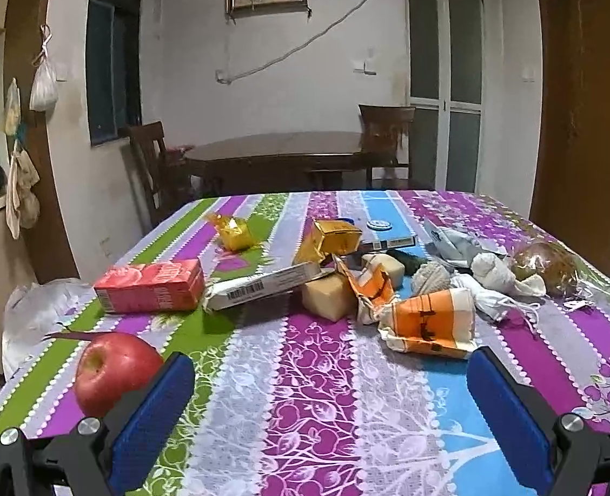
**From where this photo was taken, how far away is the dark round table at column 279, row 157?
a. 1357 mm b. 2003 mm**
a

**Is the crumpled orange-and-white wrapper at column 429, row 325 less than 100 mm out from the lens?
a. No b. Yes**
a

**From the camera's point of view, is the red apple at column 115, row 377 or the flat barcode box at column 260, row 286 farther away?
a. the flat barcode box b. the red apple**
a

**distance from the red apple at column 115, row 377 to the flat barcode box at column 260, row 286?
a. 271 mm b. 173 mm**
b

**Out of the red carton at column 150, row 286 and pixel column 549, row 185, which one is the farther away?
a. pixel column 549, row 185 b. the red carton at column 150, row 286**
a

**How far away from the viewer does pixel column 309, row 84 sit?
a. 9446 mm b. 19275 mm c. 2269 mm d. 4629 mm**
c

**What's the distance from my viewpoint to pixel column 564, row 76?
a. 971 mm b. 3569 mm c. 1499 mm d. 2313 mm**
c

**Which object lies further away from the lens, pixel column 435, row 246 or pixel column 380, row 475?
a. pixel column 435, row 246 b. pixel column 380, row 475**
a

